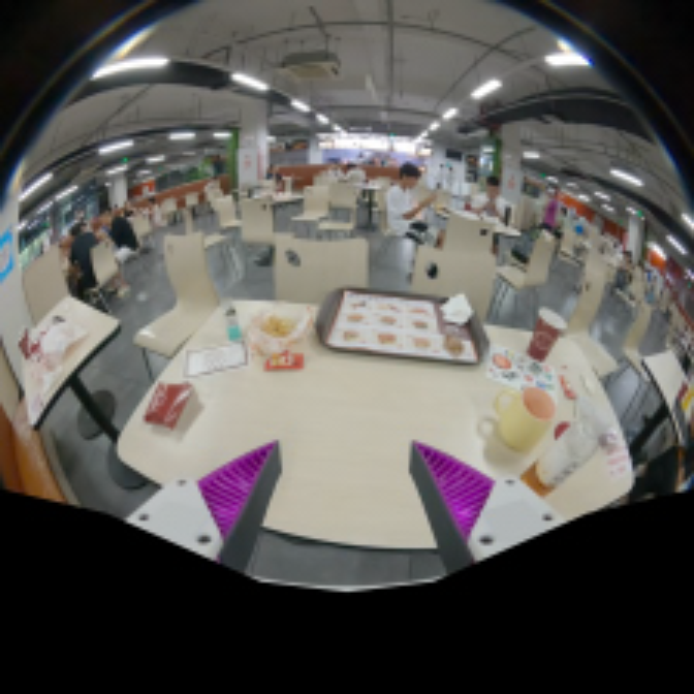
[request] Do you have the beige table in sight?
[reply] yes
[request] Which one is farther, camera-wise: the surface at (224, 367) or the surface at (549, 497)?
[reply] the surface at (224, 367)
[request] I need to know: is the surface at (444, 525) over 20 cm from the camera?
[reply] no
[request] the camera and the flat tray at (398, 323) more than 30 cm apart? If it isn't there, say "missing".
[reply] yes
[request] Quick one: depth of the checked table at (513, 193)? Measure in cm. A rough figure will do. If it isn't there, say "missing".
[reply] missing
